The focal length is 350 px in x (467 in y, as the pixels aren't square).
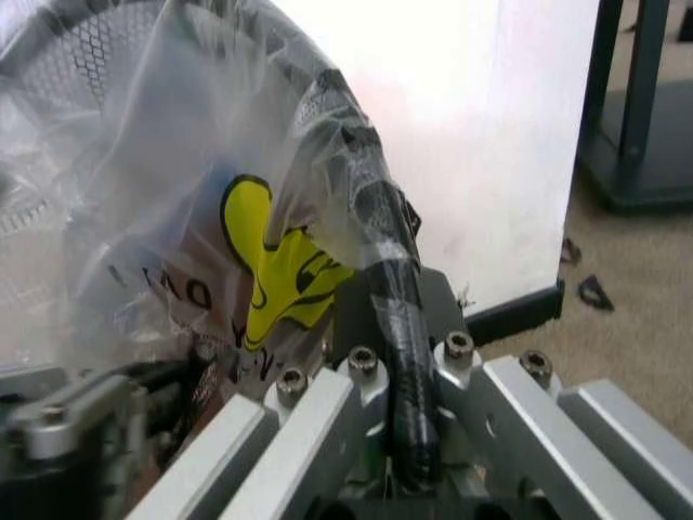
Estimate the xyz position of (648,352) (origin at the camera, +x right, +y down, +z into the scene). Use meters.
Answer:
(0.441, 0.097, 0.500)

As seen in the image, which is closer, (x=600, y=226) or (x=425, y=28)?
(x=425, y=28)

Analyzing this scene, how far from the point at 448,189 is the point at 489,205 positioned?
6.7cm

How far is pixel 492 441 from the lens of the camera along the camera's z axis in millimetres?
78

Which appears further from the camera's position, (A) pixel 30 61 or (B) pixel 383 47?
(B) pixel 383 47

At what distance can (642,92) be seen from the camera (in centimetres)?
71.5

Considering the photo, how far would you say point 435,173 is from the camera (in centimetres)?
43.9

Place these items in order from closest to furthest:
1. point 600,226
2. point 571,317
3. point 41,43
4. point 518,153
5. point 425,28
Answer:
point 41,43, point 425,28, point 518,153, point 571,317, point 600,226

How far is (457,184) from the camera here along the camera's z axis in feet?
1.48

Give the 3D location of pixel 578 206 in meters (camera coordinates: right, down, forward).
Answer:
(0.506, -0.091, 0.743)

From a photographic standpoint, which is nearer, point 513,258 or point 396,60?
point 396,60

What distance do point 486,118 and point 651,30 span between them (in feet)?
1.71

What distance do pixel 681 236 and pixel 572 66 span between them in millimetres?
429

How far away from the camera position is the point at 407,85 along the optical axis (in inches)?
15.35

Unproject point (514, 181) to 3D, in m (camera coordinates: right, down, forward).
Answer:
(0.230, -0.081, 0.465)

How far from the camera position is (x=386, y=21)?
1.184 feet

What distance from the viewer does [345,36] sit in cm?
35.9

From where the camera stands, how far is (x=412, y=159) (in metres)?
0.43

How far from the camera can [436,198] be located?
453mm

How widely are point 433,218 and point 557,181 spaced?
0.18 meters

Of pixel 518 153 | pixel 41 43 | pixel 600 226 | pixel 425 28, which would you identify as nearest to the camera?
pixel 41 43

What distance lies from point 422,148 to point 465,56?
8.7 cm

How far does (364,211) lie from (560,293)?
57.5cm
